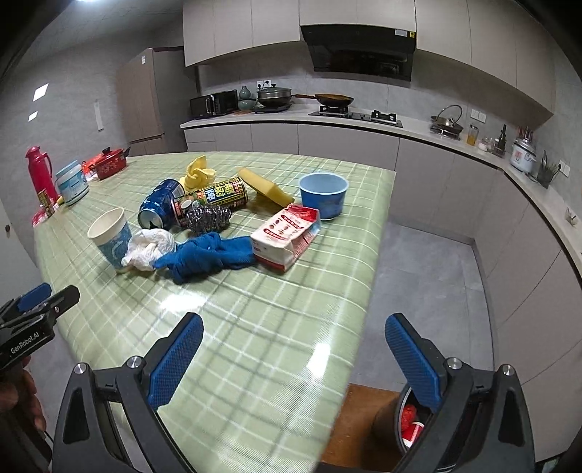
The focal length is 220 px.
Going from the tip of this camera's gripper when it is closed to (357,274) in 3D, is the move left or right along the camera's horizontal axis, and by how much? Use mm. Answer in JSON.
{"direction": "right", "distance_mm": 79}

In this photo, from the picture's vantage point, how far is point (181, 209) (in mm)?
330

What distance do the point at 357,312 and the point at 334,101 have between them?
180.0 centimetres

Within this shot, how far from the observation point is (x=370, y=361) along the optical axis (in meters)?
0.97

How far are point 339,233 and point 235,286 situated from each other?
0.17 m

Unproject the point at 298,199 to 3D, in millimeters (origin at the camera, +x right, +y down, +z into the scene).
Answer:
(11, -95, 407)

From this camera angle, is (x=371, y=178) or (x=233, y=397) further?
(x=371, y=178)

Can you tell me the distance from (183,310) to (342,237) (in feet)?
0.77

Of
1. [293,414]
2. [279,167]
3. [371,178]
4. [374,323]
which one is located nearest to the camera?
[293,414]

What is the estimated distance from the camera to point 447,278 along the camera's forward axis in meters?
1.32

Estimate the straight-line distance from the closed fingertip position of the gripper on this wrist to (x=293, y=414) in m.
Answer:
0.10

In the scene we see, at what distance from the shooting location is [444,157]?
3.995 ft

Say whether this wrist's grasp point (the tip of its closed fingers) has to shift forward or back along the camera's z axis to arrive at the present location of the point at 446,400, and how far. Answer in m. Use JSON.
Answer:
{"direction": "back", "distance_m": 0.082}

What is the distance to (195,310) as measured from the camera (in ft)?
0.76

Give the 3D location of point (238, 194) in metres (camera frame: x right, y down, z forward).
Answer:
(-0.094, -0.097, 0.368)

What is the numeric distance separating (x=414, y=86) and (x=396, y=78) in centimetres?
17.9

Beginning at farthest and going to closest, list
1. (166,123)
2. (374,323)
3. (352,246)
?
(166,123) → (374,323) → (352,246)

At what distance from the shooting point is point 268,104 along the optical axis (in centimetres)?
169.9

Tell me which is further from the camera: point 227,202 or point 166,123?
point 166,123

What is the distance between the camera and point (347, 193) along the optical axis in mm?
419

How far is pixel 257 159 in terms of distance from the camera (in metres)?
0.59

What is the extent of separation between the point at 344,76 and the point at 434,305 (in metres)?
1.99

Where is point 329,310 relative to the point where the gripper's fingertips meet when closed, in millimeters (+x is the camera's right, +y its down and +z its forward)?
(38, 27, 102)

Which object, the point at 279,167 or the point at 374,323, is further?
the point at 374,323

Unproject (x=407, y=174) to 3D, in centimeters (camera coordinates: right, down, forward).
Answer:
(85.6, -57.1, 143.9)

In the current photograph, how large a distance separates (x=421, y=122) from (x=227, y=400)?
87.82 inches

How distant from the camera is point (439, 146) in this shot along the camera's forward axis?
120.8 centimetres
